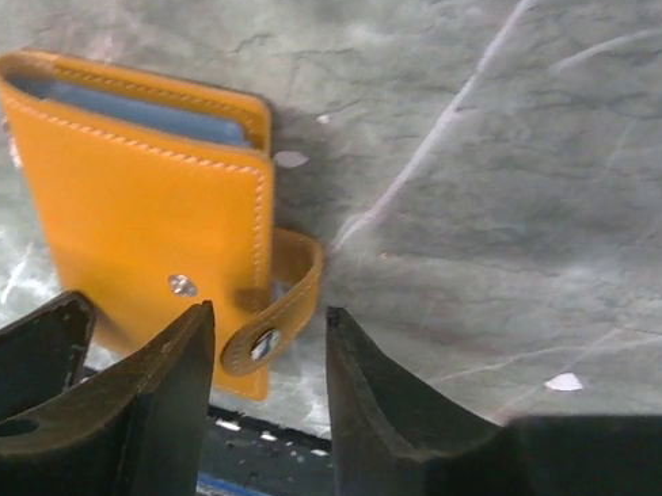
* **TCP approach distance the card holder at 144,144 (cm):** 2.3
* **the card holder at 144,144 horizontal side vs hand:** left
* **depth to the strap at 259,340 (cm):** 15.0
